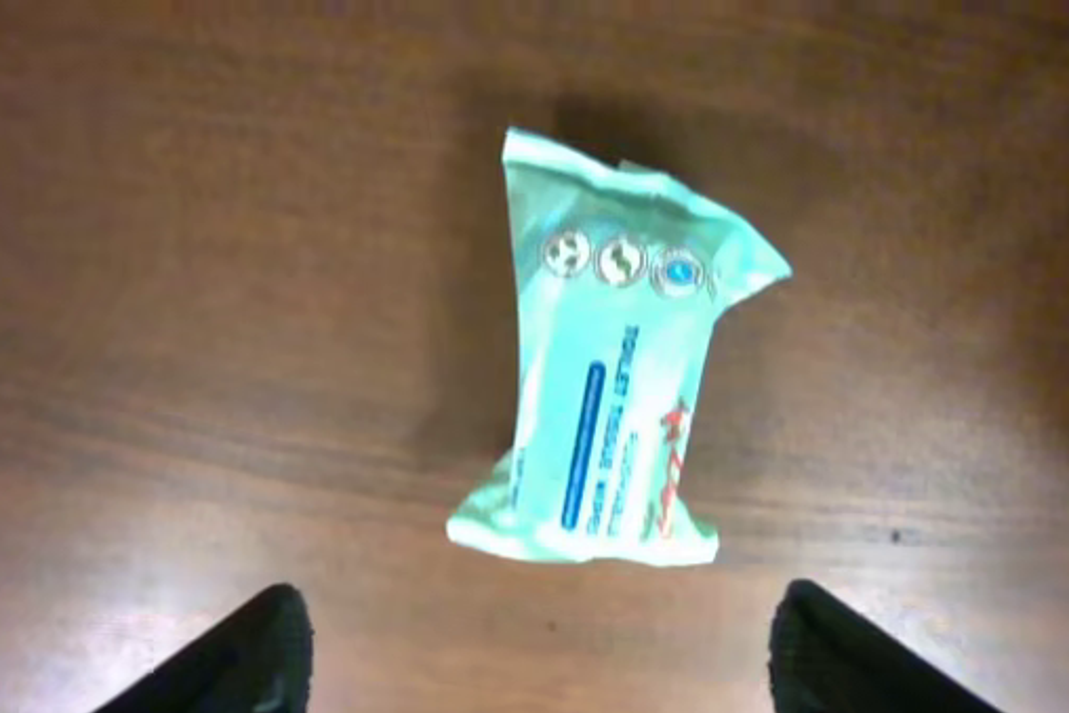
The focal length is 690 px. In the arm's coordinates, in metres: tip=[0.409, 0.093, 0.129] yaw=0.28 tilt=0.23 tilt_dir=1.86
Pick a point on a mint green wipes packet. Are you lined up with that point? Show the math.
Mint green wipes packet: at (638, 259)
Spot straight below the gripper: (557, 438)
Offset right in the picture ≈ 0.019 m
Offset up in the picture ≈ 0.045 m
Picture right, in the arm's axes = (cos(yaw), sin(yaw)) = (cos(0.28), sin(0.28)) = (0.961, 0.276)
Picture up, in the arm's axes = (-sin(yaw), cos(yaw)) = (-0.276, 0.961)
Move = offset right * picture right + offset up * picture up = 0.019 * (0.961, 0.276) + 0.045 * (-0.276, 0.961) = (0.006, 0.048) m
Goal = tip + move = (0.409, 0.093) + (0.006, 0.048) = (0.415, 0.141) m
Distance to move = sqrt(0.006^2 + 0.048^2) = 0.048 m
Lined up (within 0.02 m)? 0.048 >= 0.02, so no
